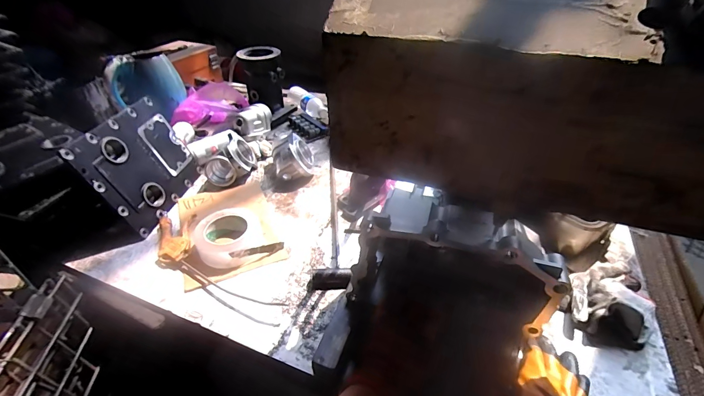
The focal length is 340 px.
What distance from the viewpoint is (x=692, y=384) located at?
49.6 centimetres

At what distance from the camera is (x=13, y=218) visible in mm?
567

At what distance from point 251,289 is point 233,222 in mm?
161

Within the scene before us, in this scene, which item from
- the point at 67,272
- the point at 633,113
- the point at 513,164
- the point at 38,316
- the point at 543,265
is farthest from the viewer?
the point at 67,272

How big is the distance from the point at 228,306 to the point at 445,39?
51.8 cm

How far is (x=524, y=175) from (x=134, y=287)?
64.7cm

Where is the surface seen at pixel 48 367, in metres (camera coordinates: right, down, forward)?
(-0.500, 0.279, 0.559)

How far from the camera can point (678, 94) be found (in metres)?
0.172

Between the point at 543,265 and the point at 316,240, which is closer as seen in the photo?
the point at 543,265

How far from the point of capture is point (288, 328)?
53.2 cm

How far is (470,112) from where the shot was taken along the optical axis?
21.8cm

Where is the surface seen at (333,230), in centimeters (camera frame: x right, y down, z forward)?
(-3.8, 6.8, 69.8)

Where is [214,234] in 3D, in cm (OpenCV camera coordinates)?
(-27.3, 7.3, 67.1)

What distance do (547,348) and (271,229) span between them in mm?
525

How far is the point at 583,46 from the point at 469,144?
0.082 m

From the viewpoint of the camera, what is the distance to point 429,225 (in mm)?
381

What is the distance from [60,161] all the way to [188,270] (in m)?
0.303

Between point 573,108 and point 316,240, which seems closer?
point 573,108

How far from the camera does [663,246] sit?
28.77 inches

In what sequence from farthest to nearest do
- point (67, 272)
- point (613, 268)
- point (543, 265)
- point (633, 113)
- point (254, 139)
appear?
point (254, 139), point (67, 272), point (613, 268), point (543, 265), point (633, 113)

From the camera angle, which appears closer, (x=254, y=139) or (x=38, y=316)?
(x=38, y=316)

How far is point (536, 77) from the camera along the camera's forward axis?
0.190 metres

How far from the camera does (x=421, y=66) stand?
0.670 feet
